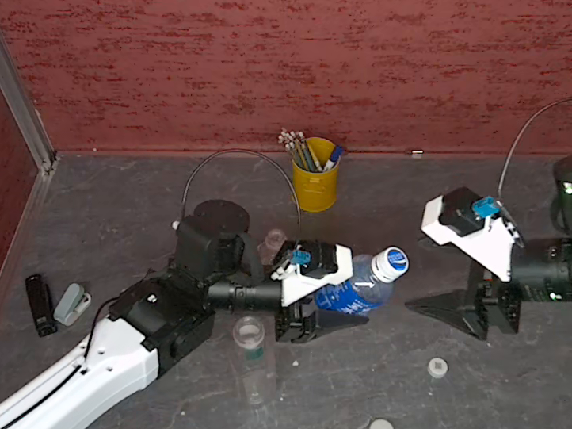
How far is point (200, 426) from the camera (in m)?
0.872
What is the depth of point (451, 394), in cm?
90.9
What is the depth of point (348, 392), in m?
0.912
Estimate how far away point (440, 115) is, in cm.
119.1
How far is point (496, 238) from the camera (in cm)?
49.1
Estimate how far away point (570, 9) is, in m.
0.999
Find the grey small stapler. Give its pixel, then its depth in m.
(75, 302), 0.970 m
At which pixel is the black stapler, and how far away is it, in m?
(40, 300), 0.971 m
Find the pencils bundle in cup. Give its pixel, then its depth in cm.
(298, 146), 101.6 cm
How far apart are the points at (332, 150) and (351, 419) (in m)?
0.482
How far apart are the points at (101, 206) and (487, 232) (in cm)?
86.9
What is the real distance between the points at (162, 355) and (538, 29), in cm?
88.2
